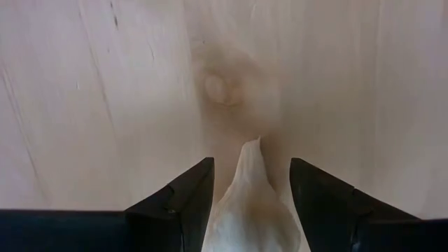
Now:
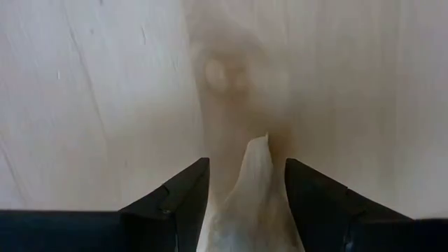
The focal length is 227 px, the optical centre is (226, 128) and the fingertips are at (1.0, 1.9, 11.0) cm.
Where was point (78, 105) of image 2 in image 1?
[94, 112]
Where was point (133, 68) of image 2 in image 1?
[142, 82]
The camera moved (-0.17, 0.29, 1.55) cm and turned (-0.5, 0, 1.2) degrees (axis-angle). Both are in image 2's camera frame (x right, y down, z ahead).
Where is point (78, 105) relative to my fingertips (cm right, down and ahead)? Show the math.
Match in image 1: (94, 112)
Lens distortion: small
Corrected for the turn = (94, 112) rotated by (0.5, 0, -1.2) degrees = (94, 113)
Parallax in x = 94 − 78 = 16 px
Pixels from centre = 94 − 226 = -132 px
Depth = (focal length × move right − pixels from centre × move ahead) ÷ parallax = (227 × (-0.17) − (-132) × 1.55) ÷ 16 = (-38.59 − (-204.6)) ÷ 16 = 166.01 ÷ 16 = 10.4 cm
Right of the camera = (x − centre x) × depth ÷ focal length = (78 − 226) × 10.4 ÷ 227 = -6.8 cm
Down from the camera = (y − centre y) × depth ÷ focal length = (105 − 128) × 10.4 ÷ 227 = -1.1 cm
From the fingertips = (right, down, depth) − fingertips = (-6.8, -1.1, 10.4) − (1.0, 1.9, 11.0) = (-7.8, -3.0, -0.6) cm
Between the fingers? no
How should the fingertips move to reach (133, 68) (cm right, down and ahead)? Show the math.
Match in image 1: (142, 82)
Lens distortion: small
Corrected for the turn = (142, 82) rotated by (0.5, 0, -1.2) degrees = (141, 82)
Parallax in y = 82 − 68 = 14 px
Pixels from centre = 82 − 128 = -46 px
Depth = (focal length × move down − pixels from centre × move ahead) ÷ parallax = (227 × 0.29 − (-46) × 1.55) ÷ 14 = (65.83 − (-71.3)) ÷ 14 = 137.13 ÷ 14 = 9.8 cm
Right of the camera = (x − centre x) × depth ÷ focal length = (133 − 226) × 9.8 ÷ 227 = -4.0 cm
Down from the camera = (y − centre y) × depth ÷ focal length = (68 − 128) × 9.8 ÷ 227 = -2.6 cm
From the fingertips = (right, down, depth) − fingertips = (-4.0, -2.6, 9.8) − (1.0, 1.9, 11.0) = (-5.0, -4.5, -1.2) cm
Between the fingers? no
